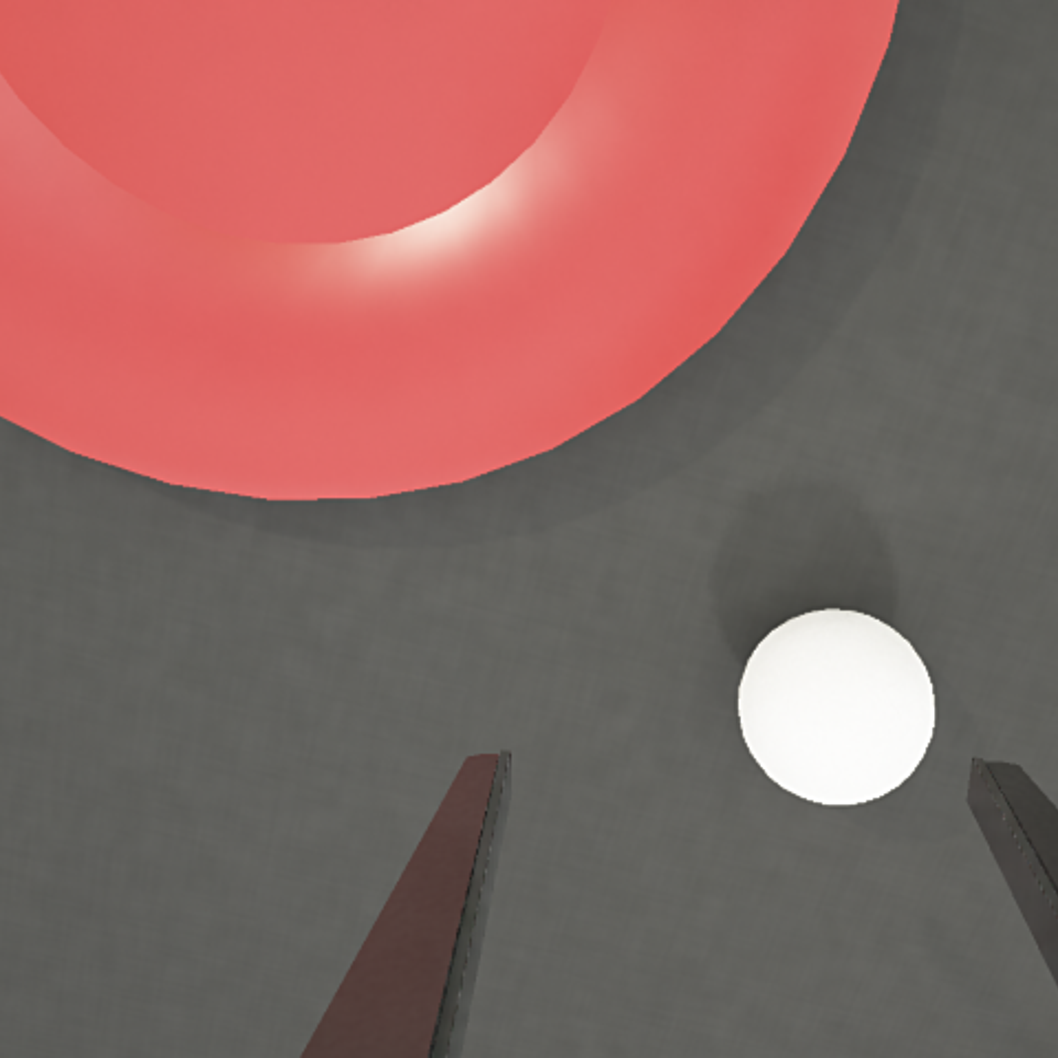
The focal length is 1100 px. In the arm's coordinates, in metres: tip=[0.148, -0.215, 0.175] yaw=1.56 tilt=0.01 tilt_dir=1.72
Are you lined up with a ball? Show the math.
Ball: at (836, 706)
Spot straight below the gripper: (689, 484)
Error right in the image ≈ 0.021 m
Error up in the image ≈ -0.026 m
Image right, in the arm's axes = (cos(yaw), sin(yaw)) = (cos(1.56), sin(1.56)) = (0.011, 1.000)
Image up, in the arm's axes = (-sin(yaw), cos(yaw)) = (-1.000, 0.011)
Move = error right × image right + error up × image up = 0.021 × (0.011, 1.000) + (-0.026) × (-1.000, 0.011) = (0.026, 0.021) m
Goal = tip + move = (0.148, -0.215) + (0.026, 0.021) = (0.174, -0.194) m
Length of the move = √(0.026² + 0.021²) = 0.033 m
Lined up (within 0.02 m)? 0.033 ≥ 0.02, so no
